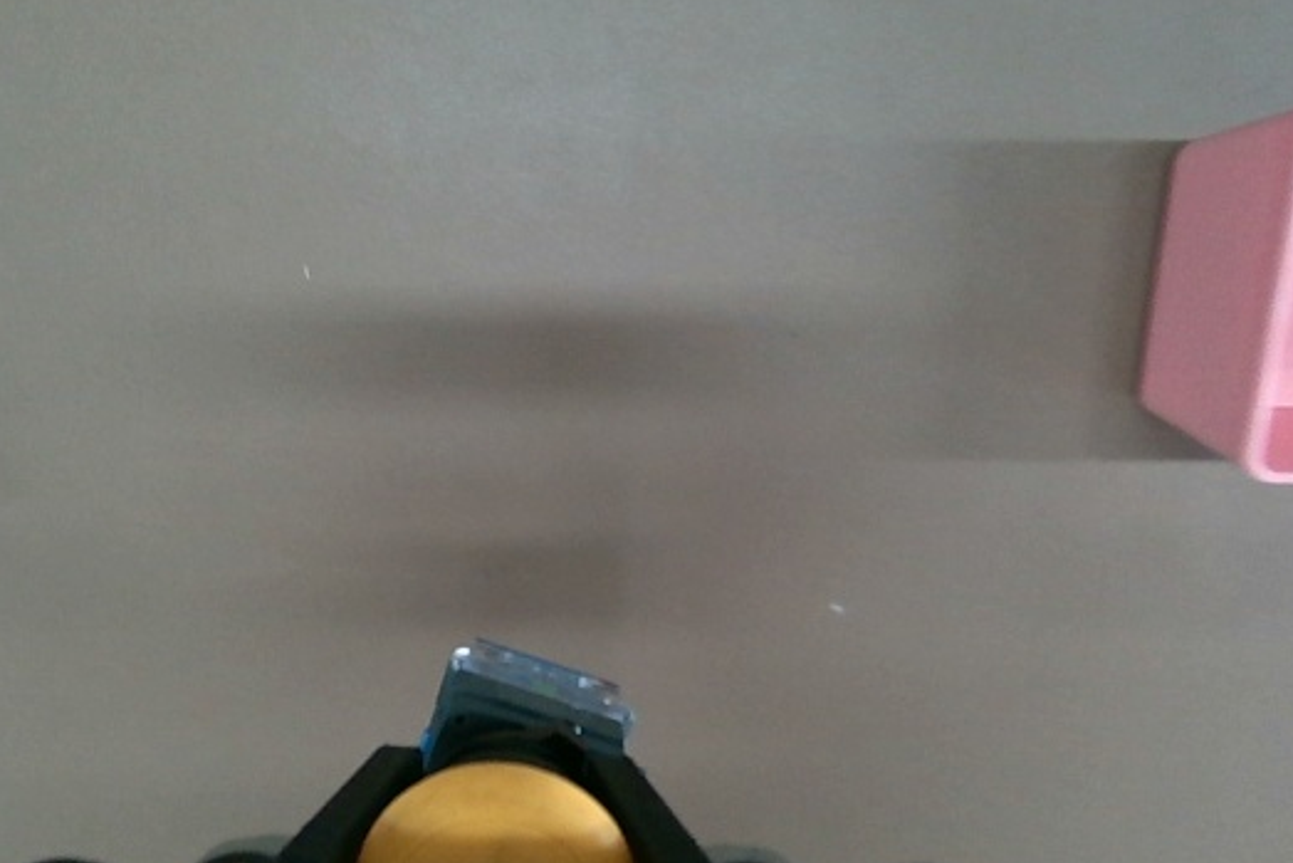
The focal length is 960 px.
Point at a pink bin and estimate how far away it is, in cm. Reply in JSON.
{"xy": [1252, 344], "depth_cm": 27.6}
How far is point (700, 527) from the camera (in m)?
0.353
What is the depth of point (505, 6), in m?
0.310
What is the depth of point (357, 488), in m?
0.348
